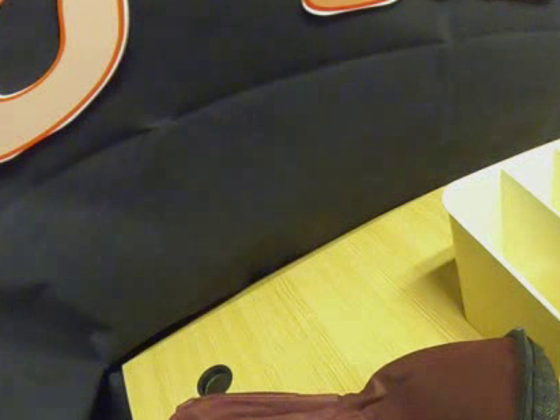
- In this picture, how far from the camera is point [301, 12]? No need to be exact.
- About 17 inches.
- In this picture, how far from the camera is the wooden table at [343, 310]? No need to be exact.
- About 23 inches.
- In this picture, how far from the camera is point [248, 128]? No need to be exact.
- About 20 inches.
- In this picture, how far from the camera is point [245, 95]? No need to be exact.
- About 19 inches.
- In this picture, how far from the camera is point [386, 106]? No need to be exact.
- About 22 inches.
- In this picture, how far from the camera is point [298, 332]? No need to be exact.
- About 23 inches.
